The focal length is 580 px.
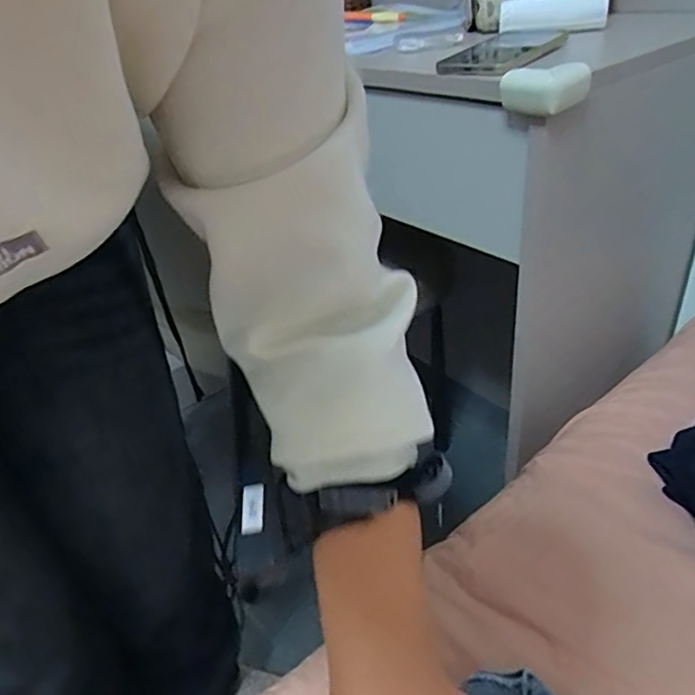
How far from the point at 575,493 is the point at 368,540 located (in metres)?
0.30

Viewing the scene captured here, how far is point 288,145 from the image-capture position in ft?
0.90

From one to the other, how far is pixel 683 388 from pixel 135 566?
1.906 ft

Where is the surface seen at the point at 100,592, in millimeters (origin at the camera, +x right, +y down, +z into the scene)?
(-224, 222, 529)

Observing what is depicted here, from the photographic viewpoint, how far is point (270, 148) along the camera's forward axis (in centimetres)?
27.7

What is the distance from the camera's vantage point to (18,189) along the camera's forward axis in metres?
0.20

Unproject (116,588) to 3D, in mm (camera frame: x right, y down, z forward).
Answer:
(-212, 221, 534)

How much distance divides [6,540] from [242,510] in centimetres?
24.4

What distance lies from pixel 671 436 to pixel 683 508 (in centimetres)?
7.5

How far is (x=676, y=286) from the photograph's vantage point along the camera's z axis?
0.81m

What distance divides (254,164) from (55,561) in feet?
1.29

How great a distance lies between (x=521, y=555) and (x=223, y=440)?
518 millimetres

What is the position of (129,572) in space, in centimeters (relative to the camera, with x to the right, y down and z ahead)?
(-19.7, 20.4, 52.7)

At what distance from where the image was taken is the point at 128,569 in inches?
20.70

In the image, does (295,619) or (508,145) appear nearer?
(508,145)

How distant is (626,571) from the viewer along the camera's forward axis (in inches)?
18.13

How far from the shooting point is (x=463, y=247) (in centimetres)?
68.0

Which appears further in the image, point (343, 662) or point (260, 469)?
point (260, 469)

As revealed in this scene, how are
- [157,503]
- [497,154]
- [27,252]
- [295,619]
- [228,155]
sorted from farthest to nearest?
[295,619] → [497,154] → [157,503] → [228,155] → [27,252]

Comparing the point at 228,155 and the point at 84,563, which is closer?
the point at 228,155

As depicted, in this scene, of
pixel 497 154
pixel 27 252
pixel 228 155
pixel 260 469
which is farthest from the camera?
pixel 260 469

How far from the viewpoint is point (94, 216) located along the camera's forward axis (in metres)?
0.24

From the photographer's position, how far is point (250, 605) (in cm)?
100.4
